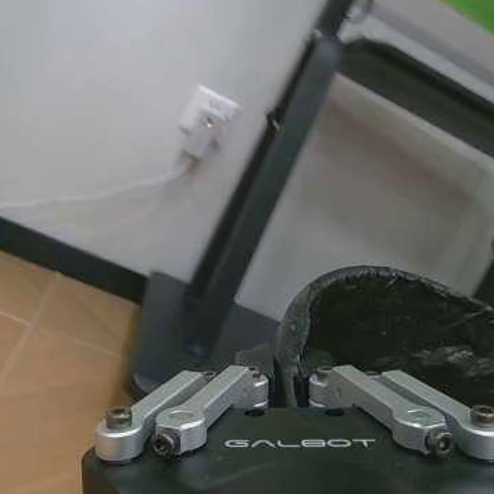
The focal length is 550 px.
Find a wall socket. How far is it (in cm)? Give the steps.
Pixel: (204, 122)
Edge pixels: (188, 154), (220, 96)
Apparent size = √((220 − 188)² + (154 − 96)²) = 66 px
True size ≈ 12.5 cm
Distance from the camera = focal length × true size ÷ apparent size = 550 × 12.5 ÷ 66 = 104.2 cm
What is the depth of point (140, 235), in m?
1.063
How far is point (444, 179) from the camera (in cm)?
113.3
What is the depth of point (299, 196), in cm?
109.2
